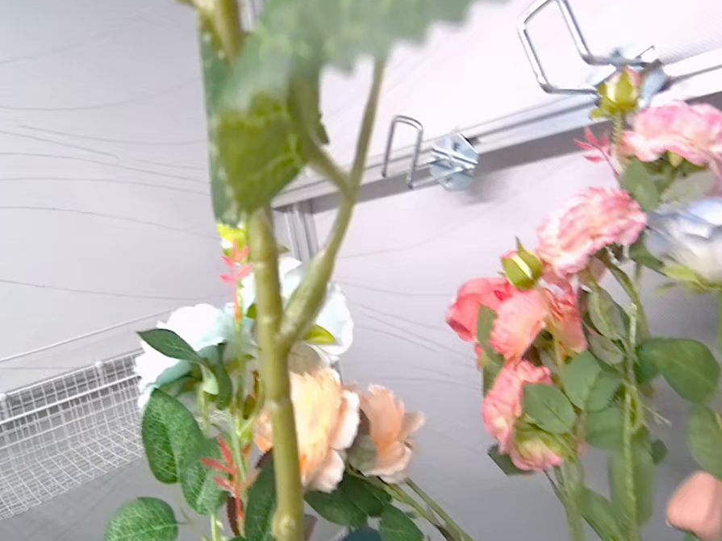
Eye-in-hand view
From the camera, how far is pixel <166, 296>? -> 75.3 centimetres
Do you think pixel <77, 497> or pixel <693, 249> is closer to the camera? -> pixel <693, 249>
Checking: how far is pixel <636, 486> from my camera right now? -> 41.1 centimetres
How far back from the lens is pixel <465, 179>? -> 64.2 centimetres
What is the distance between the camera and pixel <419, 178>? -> 71.7 centimetres
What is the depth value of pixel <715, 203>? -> 36.6 centimetres
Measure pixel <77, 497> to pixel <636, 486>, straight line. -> 61.8 centimetres
